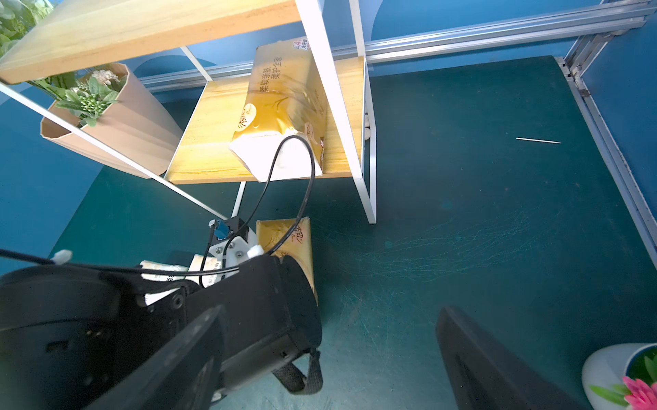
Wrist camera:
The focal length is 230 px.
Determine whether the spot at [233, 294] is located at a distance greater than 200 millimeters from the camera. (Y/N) N
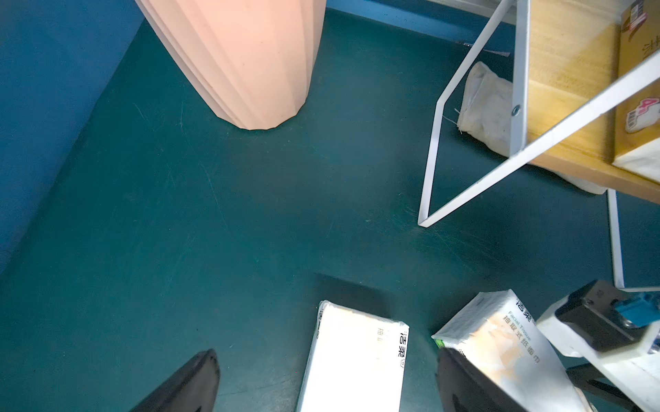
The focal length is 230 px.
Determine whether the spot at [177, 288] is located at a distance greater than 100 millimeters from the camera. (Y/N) Y
